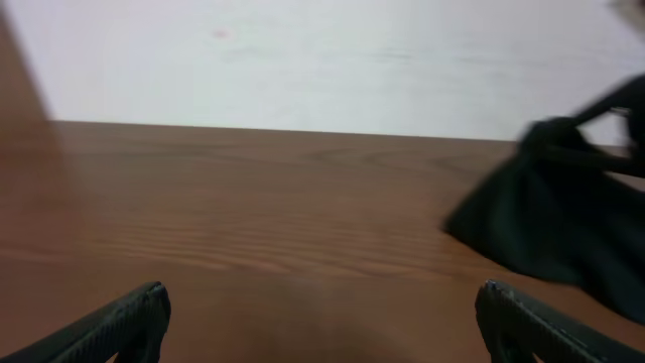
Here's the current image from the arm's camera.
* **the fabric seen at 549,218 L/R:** Right.
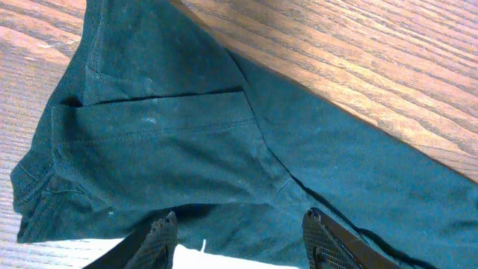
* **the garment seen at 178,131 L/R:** Left.
